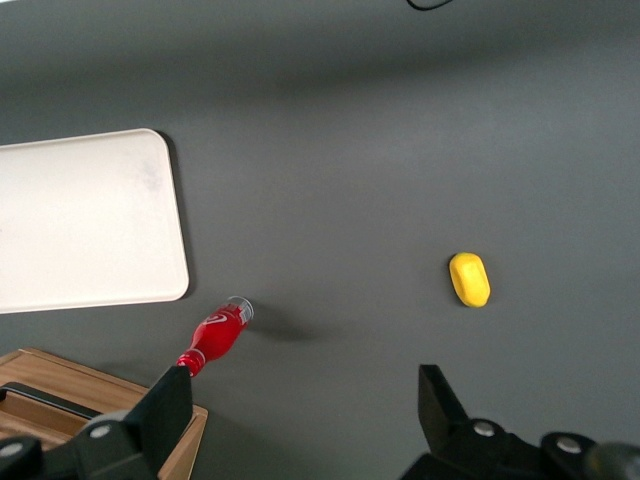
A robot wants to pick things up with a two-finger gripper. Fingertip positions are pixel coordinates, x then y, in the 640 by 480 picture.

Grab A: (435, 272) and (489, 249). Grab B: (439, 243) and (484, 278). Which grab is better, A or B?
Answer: A

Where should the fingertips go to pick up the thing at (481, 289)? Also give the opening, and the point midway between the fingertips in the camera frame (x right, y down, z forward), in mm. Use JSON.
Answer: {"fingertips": [[445, 283], [488, 271]], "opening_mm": 63, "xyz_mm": [207, 54, 559]}

